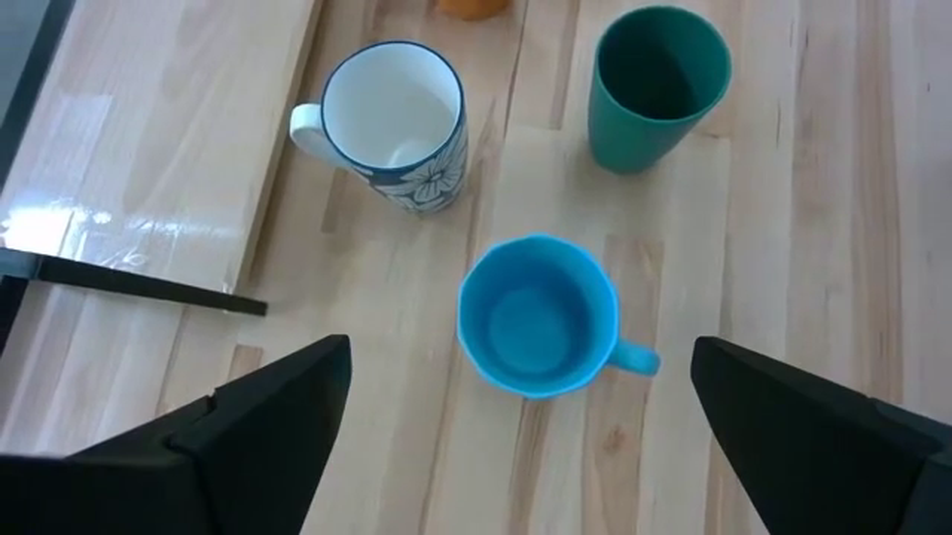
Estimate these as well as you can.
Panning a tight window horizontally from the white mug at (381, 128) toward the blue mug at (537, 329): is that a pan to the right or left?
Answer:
right
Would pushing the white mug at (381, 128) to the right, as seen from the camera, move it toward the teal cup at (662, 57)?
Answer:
yes
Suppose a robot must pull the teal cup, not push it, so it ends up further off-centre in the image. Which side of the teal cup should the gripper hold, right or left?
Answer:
right
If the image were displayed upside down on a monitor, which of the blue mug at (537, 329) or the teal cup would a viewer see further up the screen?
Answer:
the blue mug
